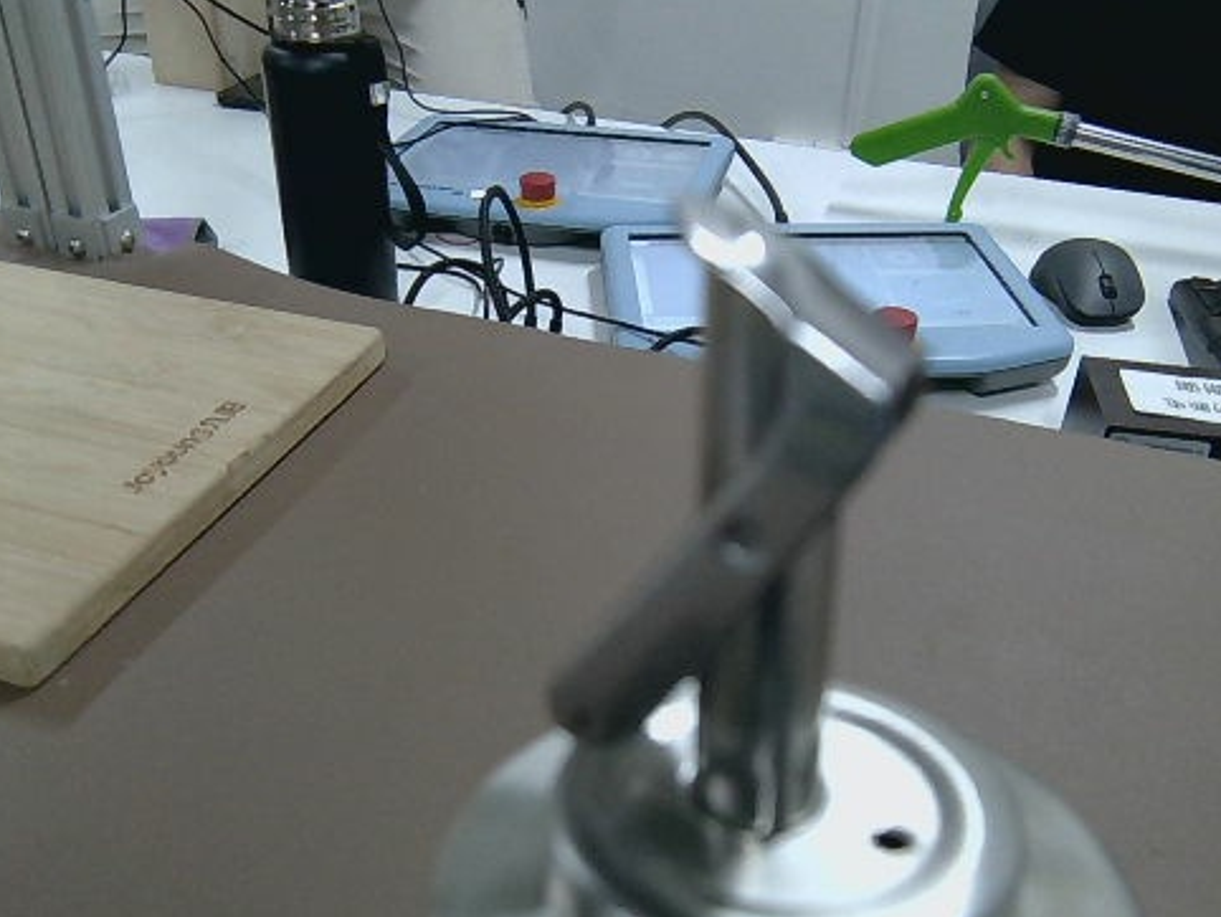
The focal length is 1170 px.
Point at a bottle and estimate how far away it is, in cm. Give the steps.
Position in the image: (322, 64)
Endpoints: (271, 134), (387, 123)
Apparent size = sqrt((387 - 271)^2 + (134 - 123)^2) = 117 px
True size ≈ 7.0 cm
Distance = focal length * true size / apparent size = 1170 * 7.0 / 117 = 70.0 cm
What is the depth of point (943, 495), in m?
0.470
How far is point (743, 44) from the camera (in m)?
2.306
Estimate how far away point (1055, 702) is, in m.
0.375
